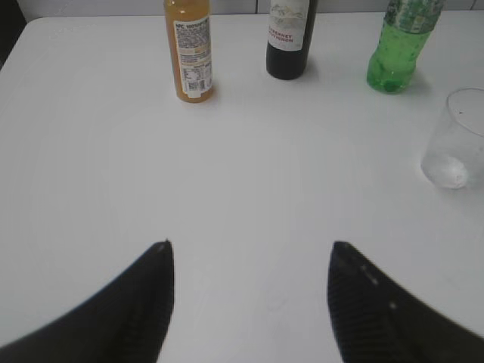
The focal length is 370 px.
Relative to the gripper's current aim, how far over and up or down is the wine bottle at (291, 17), in centimetres?

right by 5.4 cm, up by 8.9 cm

How far should the end effector advance along its axis to be level with the wine bottle at (291, 17), in centimetres?

40.0 cm

